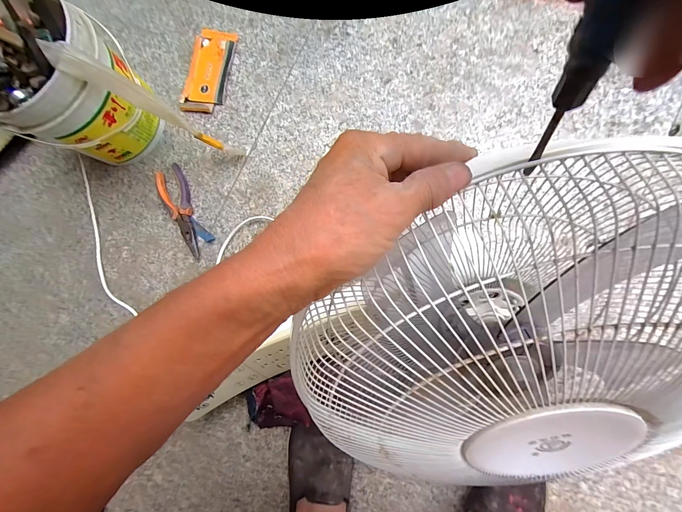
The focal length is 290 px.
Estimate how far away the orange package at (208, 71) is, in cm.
55.7
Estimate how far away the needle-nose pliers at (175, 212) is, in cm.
54.1
